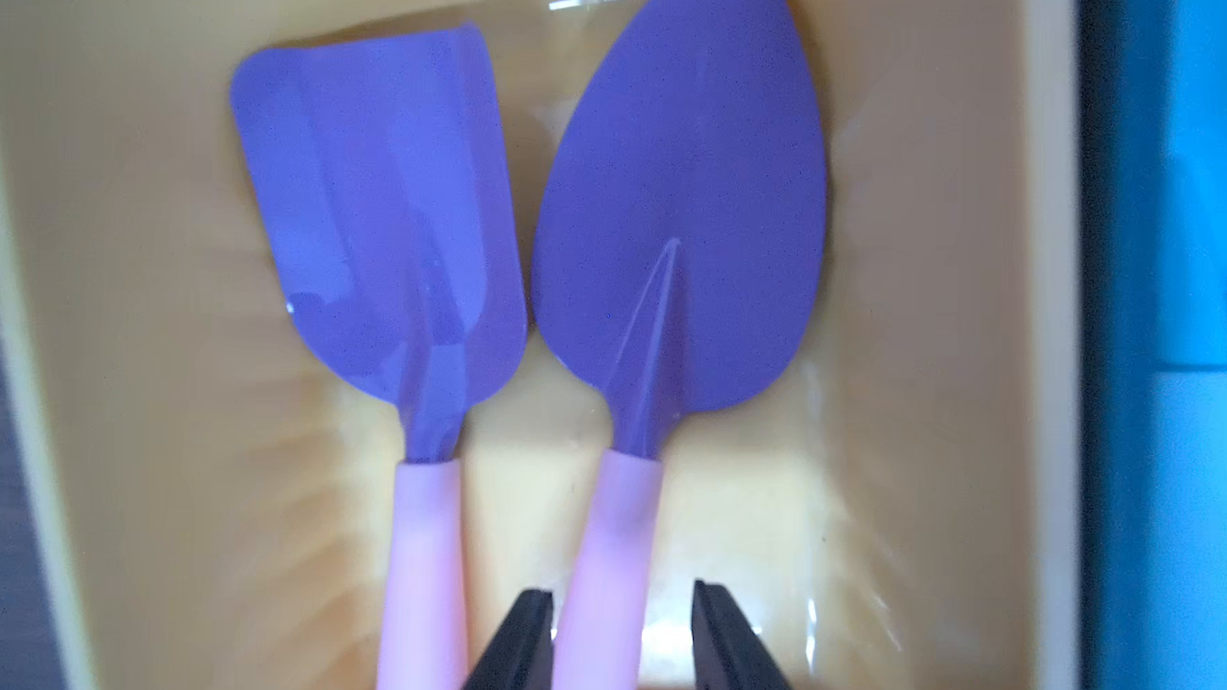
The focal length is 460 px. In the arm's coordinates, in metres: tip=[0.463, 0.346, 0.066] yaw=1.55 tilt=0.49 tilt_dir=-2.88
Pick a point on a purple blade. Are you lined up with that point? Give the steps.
Purple blade: pixel (683, 215)
Spot straight below the gripper: (634, 574)
Error right in the picture ≈ 0.011 m
Error up in the picture ≈ 0.083 m
Picture right, in the arm's axes = (cos(yaw), sin(yaw)) = (cos(1.55), sin(1.55)) = (0.021, 1.000)
Picture up, in the arm's axes = (-sin(yaw), cos(yaw)) = (-1.000, 0.021)
Move = error right × picture right + error up × picture up = 0.011 × (0.021, 1.000) + 0.083 × (-1.000, 0.021) = (-0.083, 0.013) m
Goal = tip + move = (0.463, 0.346) + (-0.083, 0.013) = (0.380, 0.359) m
Distance to move = √((-0.083)² + 0.013²) = 0.084 m
Lined up (within 0.02 m)? 0.084 ≥ 0.02, so no
